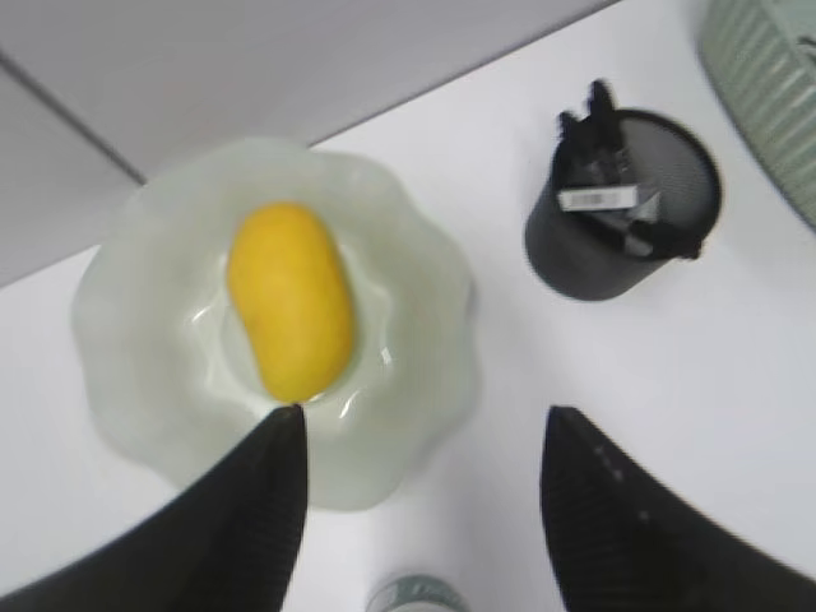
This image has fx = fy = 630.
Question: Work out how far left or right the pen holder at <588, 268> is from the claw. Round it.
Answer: right: 9 centimetres

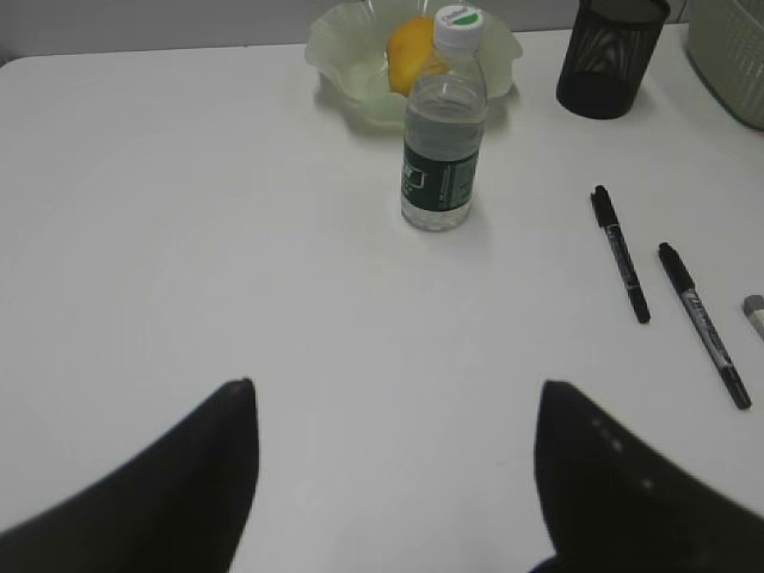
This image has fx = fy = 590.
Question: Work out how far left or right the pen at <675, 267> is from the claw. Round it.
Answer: right: 22 centimetres

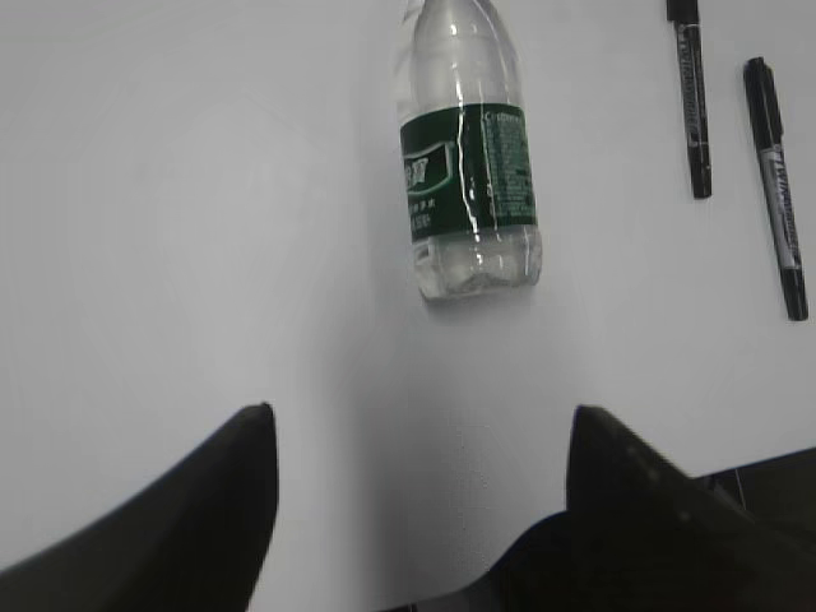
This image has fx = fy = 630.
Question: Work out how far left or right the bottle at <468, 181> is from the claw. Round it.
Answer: right: 2 centimetres

